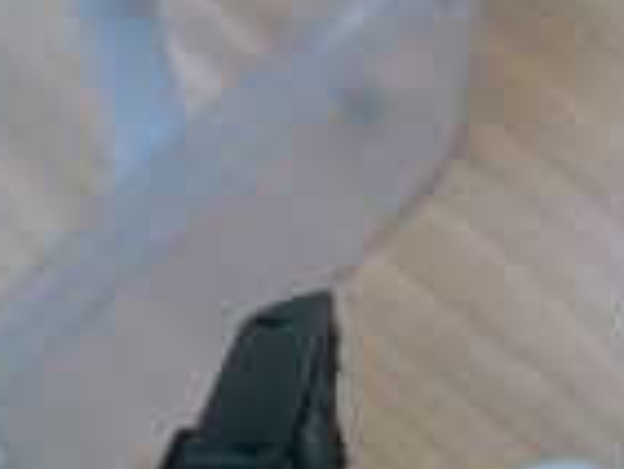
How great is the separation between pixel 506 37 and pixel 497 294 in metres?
0.069

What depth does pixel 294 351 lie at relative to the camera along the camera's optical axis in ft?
0.298

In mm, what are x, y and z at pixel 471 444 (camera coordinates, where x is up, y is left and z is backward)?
(-48, -36, -213)

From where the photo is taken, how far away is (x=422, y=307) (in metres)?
0.225

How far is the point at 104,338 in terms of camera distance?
23.1 centimetres

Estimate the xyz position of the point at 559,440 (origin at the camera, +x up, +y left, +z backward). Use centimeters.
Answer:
(-4.7, -5.6, -21.1)

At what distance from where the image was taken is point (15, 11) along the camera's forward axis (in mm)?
266

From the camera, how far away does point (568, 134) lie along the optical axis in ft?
0.776

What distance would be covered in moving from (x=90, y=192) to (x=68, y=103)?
2.5 cm

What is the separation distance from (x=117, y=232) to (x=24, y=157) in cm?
11.8

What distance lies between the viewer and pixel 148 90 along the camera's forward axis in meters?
0.253

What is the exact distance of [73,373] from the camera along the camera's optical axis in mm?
229

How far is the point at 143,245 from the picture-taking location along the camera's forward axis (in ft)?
0.470

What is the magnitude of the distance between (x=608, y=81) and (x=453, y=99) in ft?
0.130

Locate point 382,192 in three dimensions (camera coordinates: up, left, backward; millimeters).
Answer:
(10, -18, -236)

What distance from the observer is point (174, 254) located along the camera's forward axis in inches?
9.31

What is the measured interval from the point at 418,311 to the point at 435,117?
0.051m

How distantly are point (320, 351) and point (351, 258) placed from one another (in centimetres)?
13.7
